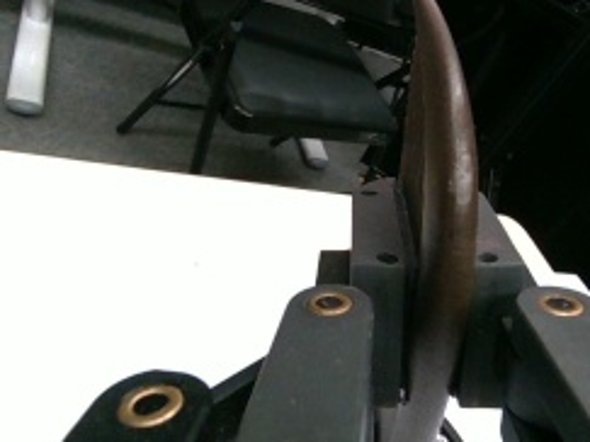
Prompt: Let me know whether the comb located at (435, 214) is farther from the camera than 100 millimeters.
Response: no

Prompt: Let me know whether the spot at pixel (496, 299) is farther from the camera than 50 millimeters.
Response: yes

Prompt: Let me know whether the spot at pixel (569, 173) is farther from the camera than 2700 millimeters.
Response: no

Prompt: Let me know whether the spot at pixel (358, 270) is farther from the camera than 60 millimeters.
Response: yes

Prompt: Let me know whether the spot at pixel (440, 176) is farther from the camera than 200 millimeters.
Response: no

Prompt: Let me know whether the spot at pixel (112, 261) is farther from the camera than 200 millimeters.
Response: yes

